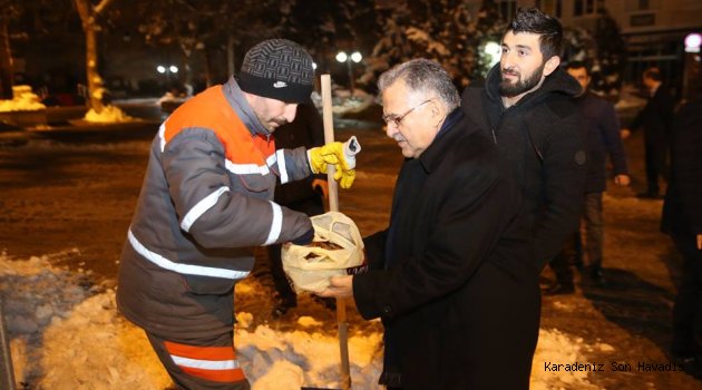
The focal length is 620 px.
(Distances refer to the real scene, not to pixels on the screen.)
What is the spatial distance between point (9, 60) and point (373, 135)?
758 inches

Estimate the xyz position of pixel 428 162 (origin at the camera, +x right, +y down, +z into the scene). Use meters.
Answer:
(0.31, -0.13, 2.46)

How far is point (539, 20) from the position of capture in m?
3.32

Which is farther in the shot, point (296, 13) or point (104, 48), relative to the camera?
point (104, 48)

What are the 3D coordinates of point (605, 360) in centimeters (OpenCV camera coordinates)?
(189, 123, 461)

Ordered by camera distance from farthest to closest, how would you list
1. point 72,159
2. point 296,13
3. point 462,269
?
point 296,13 > point 72,159 > point 462,269

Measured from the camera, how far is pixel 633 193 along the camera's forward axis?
34.3 feet

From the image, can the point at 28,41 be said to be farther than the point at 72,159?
Yes

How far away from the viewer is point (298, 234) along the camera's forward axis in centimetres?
248

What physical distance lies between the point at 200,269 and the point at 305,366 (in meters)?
2.03

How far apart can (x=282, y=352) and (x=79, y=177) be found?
9.85 meters

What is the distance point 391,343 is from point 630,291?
4102 millimetres

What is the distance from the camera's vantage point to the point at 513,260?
249cm

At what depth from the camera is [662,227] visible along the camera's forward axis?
14.8 feet

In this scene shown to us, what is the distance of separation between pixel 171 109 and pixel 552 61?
35.0m

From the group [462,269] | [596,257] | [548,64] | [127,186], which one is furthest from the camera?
[127,186]

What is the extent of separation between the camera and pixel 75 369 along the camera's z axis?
13.7 feet

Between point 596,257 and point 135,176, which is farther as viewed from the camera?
point 135,176

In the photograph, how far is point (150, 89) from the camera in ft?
193

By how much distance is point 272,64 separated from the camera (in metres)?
2.56

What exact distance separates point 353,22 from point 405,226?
118 feet

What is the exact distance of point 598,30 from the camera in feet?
107

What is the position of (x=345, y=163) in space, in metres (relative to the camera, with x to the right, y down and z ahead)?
(-0.03, -0.17, 3.35)
